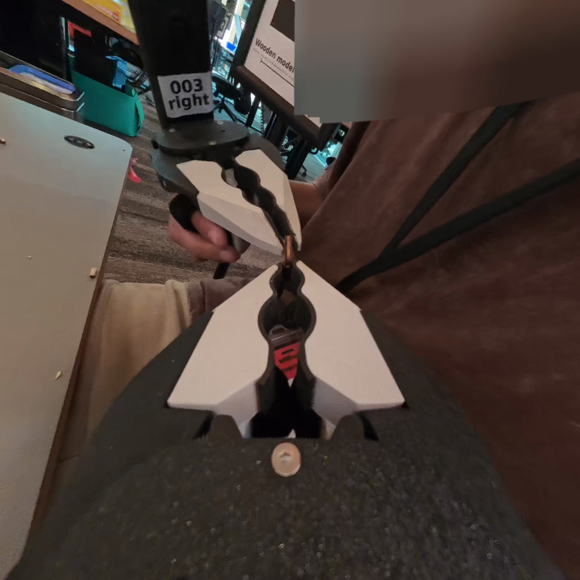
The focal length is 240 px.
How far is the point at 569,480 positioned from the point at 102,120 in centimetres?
251.0

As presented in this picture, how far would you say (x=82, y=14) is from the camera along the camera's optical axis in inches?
38.81

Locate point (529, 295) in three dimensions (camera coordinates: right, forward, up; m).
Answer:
(0.123, 0.125, -0.003)

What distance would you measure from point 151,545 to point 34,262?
0.271 meters

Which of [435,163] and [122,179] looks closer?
[435,163]

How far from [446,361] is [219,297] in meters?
0.245

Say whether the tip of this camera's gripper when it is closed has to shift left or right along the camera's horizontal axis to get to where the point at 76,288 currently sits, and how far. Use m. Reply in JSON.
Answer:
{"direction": "left", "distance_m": 0.187}

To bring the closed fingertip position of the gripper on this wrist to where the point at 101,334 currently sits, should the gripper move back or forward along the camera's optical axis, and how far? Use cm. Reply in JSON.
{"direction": "forward", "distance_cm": 6.3}

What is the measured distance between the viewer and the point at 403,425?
0.060m

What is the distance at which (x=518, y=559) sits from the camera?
4.1 centimetres

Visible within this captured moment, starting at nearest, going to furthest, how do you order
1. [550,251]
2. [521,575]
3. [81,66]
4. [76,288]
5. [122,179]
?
1. [521,575]
2. [550,251]
3. [76,288]
4. [122,179]
5. [81,66]

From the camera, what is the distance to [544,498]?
0.118 meters

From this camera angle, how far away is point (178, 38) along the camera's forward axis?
0.513ft

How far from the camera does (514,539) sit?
43 mm

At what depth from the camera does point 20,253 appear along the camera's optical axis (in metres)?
0.210

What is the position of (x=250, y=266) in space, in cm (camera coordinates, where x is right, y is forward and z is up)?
(-24.2, 148.4, 14.3)

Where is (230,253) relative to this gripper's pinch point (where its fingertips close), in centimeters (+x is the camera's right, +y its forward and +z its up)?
(-4.5, 3.0, 1.3)

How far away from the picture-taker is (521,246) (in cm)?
13.1

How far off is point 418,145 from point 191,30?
0.178 meters

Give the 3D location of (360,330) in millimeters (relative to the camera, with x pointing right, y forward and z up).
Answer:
(25, 87, -15)

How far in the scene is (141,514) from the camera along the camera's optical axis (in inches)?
1.67

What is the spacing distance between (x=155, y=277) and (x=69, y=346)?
100.4cm

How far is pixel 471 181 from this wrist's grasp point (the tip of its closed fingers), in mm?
131

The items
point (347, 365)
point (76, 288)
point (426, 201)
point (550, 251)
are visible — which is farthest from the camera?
point (76, 288)

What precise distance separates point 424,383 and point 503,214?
125mm

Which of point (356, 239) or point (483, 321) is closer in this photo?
point (483, 321)

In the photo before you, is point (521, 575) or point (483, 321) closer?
point (521, 575)
